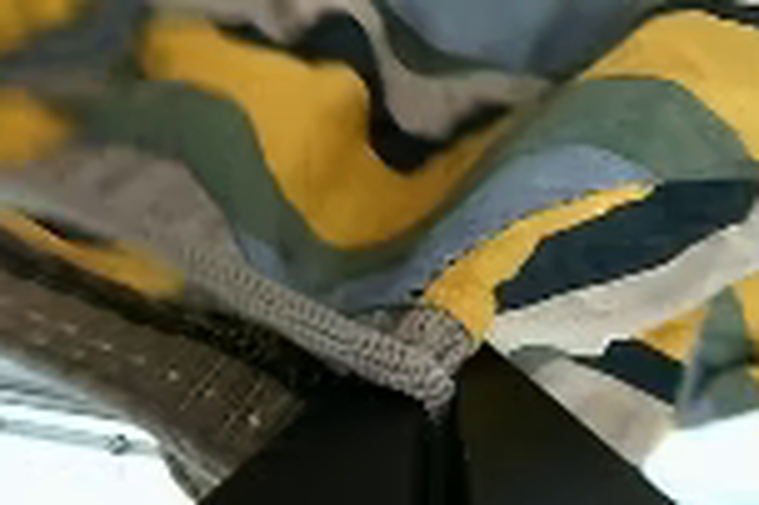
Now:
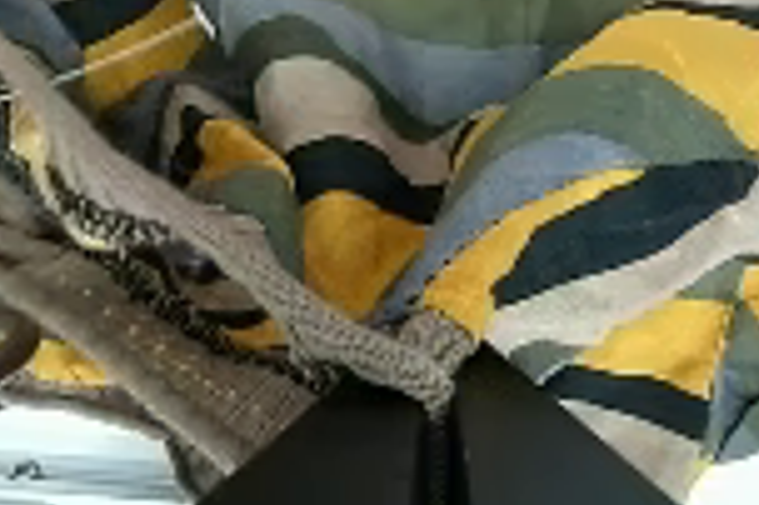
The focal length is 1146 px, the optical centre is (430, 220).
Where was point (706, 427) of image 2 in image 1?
[676, 388]
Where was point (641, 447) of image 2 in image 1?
[613, 407]
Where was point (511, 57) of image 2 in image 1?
out of view
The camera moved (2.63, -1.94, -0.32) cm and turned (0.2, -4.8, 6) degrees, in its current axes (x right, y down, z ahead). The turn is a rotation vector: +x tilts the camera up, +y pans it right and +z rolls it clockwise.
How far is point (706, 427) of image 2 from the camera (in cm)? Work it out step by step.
Same point in image 1: (676, 388)
Lens distortion: small
With the camera's turn undone = (676, 388) rotated by (-0.2, 4.8, -6) degrees = (795, 364)
Shift in x = 795 - 706 = 89 px
Pixels from centre = 795 - 430 = 365 px
Depth = (focal length · move right - pixels from centre · move ahead) / shift = (1146 · 2.63 - 365 · (-0.32)) / 89 = (3013.98 - (-116.8)) / 89 = 3130.78 / 89 = 35.2 cm
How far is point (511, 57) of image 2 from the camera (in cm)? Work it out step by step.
Same point in image 1: out of view, so can't triangulate
Depth by eye ≈ 32.5 cm
